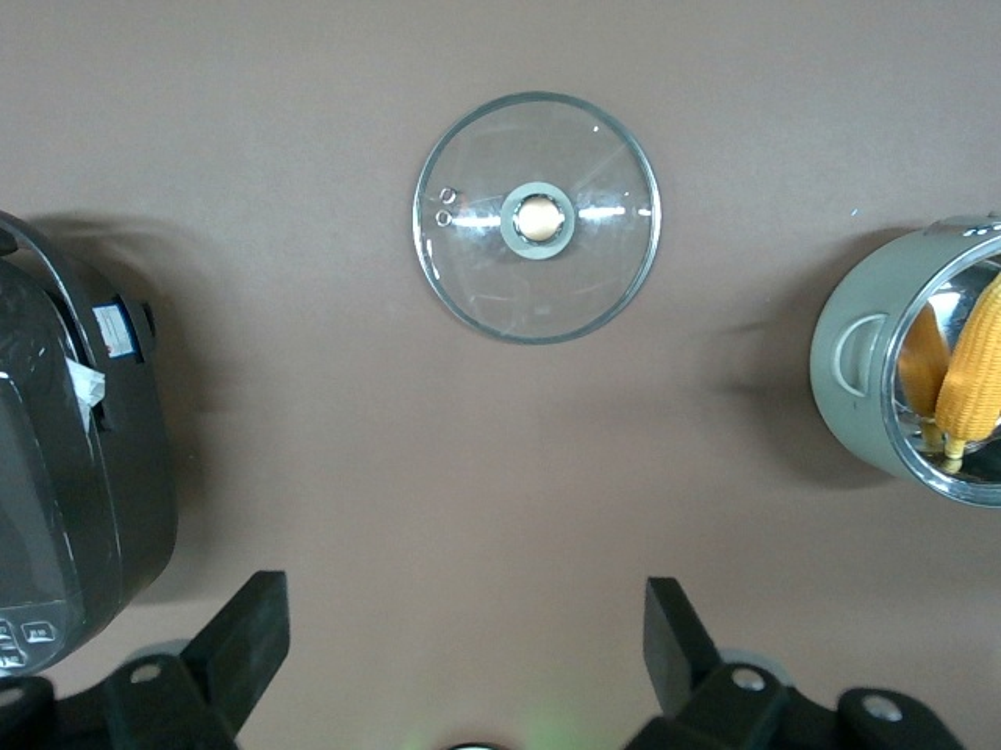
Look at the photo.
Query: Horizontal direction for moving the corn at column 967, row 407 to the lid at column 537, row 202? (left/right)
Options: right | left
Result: left
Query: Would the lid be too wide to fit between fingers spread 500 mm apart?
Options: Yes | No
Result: No
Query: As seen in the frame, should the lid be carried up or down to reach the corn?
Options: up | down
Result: down
